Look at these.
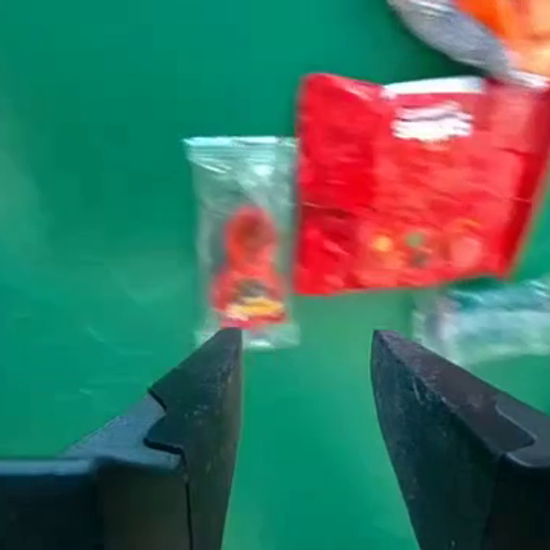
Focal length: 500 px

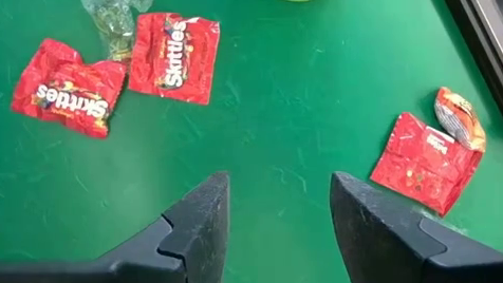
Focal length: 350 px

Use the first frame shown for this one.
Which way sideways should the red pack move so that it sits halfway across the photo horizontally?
Left.

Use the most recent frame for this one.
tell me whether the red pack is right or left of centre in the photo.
Left.

